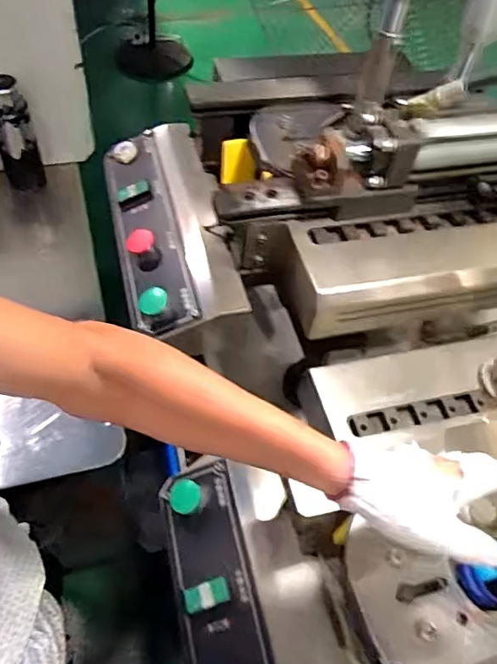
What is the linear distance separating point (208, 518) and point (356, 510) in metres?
0.28

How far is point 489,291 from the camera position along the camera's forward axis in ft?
2.29

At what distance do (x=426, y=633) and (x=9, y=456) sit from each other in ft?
2.08

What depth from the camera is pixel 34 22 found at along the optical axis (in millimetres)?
1026

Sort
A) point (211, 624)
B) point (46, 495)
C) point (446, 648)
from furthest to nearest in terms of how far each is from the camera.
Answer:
point (46, 495) → point (211, 624) → point (446, 648)

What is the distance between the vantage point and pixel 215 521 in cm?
66.1

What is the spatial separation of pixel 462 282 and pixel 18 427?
688 millimetres

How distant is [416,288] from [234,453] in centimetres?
33.2

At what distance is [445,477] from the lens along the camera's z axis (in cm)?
43.6

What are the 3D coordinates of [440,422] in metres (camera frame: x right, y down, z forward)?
(0.229, 0.107, 0.650)

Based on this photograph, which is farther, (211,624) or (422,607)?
(211,624)

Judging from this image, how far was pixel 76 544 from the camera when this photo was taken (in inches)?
49.29

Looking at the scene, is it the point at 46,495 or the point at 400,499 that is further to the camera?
the point at 46,495

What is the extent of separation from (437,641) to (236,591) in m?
0.22

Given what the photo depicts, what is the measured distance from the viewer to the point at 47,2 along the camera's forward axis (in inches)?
38.73

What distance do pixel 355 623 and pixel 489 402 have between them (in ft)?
1.00

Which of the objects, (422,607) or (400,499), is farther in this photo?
(422,607)

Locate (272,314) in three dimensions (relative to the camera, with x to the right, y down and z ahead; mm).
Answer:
(44, -34, 1016)

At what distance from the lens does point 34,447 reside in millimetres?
846

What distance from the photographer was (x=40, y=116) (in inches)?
47.49

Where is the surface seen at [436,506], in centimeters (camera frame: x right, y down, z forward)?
(14.6, 13.6, 42.7)

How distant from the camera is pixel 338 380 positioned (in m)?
0.68

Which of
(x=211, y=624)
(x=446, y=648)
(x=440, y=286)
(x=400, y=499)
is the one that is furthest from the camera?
(x=440, y=286)
